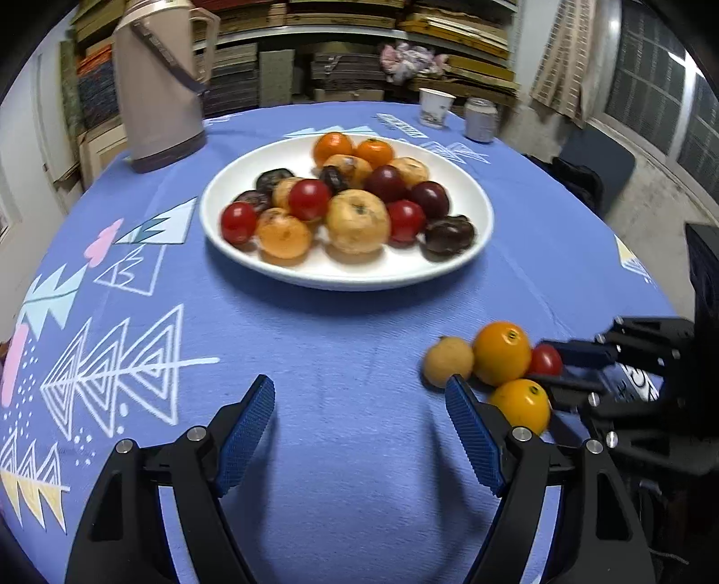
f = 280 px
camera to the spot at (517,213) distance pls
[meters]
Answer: about 0.288 meters
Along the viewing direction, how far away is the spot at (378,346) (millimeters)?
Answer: about 165 millimeters
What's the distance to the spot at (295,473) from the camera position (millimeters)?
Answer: about 115 millimeters
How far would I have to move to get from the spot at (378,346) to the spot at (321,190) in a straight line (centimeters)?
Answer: about 10.9 centimeters
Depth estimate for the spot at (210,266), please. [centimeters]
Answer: about 19.7 centimeters
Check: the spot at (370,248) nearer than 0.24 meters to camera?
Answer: yes
